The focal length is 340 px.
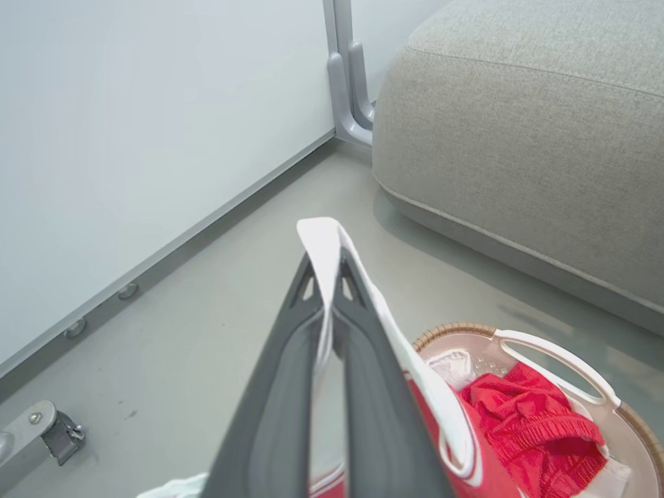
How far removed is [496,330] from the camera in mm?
351

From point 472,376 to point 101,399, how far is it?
0.53 meters

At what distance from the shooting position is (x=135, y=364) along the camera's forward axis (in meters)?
0.53

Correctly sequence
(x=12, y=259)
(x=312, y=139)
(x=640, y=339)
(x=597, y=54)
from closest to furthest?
(x=597, y=54)
(x=12, y=259)
(x=640, y=339)
(x=312, y=139)

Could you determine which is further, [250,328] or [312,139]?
[312,139]

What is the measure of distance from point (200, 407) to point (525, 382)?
41.2cm

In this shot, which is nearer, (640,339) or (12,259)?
(12,259)

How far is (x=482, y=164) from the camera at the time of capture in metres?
0.41

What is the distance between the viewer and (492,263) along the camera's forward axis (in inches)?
22.97

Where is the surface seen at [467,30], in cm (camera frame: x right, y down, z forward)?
(16.4, -26.4, 39.9)

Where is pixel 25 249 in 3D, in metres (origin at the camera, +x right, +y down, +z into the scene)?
(-0.405, 0.001, 0.417)

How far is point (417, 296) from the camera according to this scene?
558 mm

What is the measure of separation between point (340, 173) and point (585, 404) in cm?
60.9

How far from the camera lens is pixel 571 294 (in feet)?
1.58

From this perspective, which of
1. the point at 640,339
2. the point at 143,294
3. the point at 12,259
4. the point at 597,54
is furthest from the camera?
the point at 143,294

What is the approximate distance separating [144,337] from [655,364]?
0.76 meters

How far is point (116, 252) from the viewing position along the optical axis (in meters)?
0.52

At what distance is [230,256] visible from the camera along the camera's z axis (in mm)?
657

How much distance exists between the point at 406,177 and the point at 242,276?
0.34 metres

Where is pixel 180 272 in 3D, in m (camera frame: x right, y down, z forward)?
(-0.294, 0.045, 0.644)

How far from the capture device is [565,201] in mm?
378

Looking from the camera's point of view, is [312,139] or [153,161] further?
[312,139]

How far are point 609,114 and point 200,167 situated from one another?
54.9 centimetres
